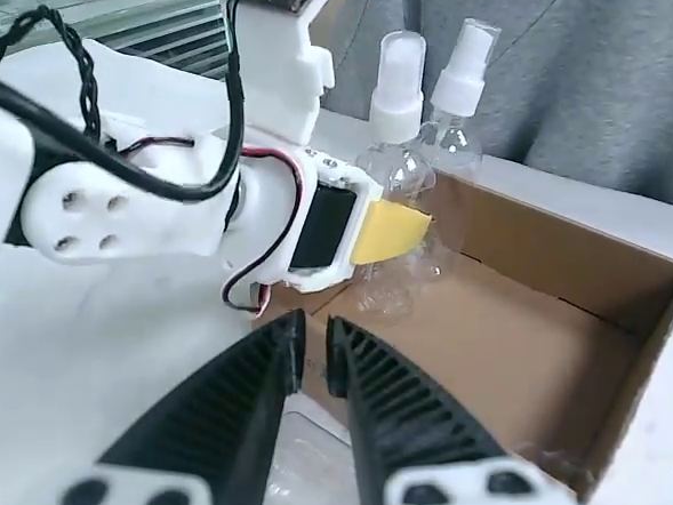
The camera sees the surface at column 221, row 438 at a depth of 90 mm.
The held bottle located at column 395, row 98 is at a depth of 210 mm.
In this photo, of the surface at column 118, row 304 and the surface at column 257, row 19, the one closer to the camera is the surface at column 257, row 19.
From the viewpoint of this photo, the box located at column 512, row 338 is 285 mm away.
